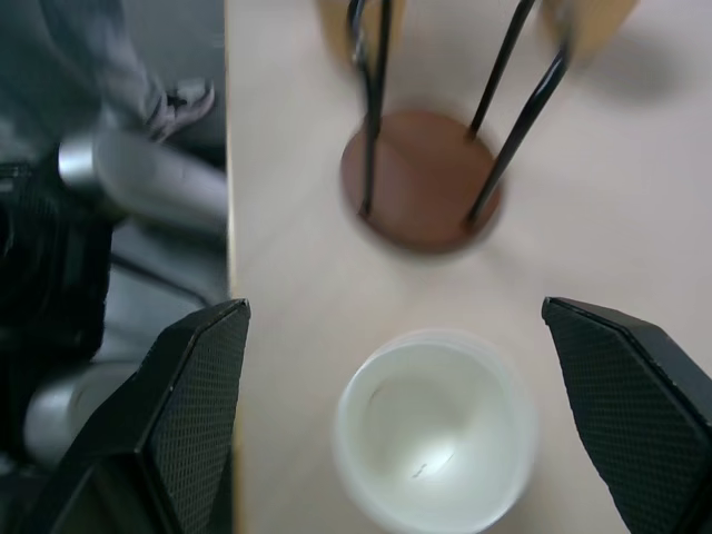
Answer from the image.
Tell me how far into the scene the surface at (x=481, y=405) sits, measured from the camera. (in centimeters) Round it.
Roughly 24 centimeters from the viewpoint.
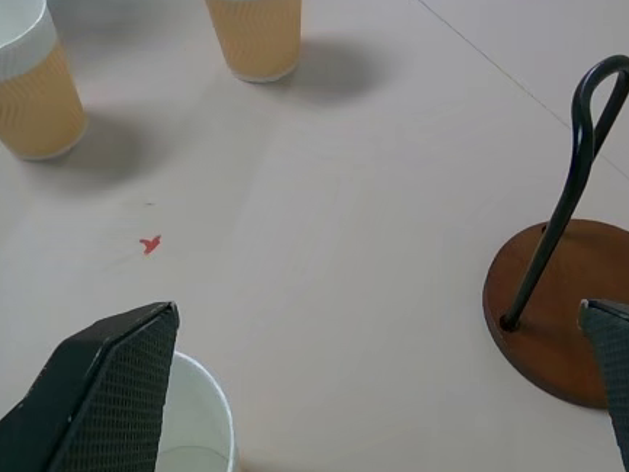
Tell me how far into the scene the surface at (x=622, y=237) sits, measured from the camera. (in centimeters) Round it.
Roughly 31 centimeters from the viewpoint.
